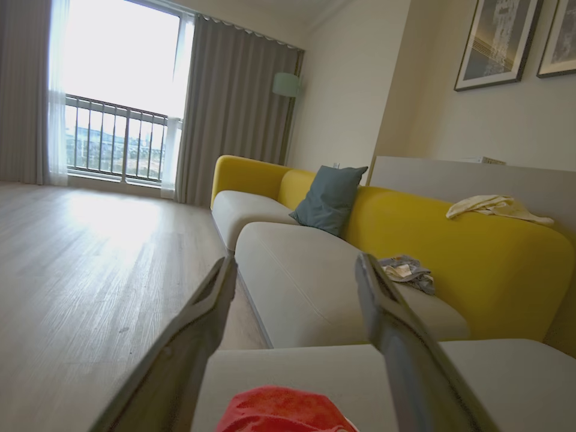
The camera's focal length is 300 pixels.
<question>Is the camera closer to the yellow-backed sofa @ 449,251 than to the blue cushion @ 330,197?</question>
<answer>Yes.</answer>
<question>Is the camera closer to point 1,19 than to point 458,304?</question>
<answer>No.</answer>
<question>Is the camera closer to point 24,286 than to point 189,243?</question>
<answer>Yes.</answer>
<question>Is the camera closer to point 423,62 than to point 450,251?</question>
<answer>No.</answer>
<question>How far is point 393,54 from me, looking through this camera? Answer in feet. Roughly is fine.</question>
<answer>7</answer>
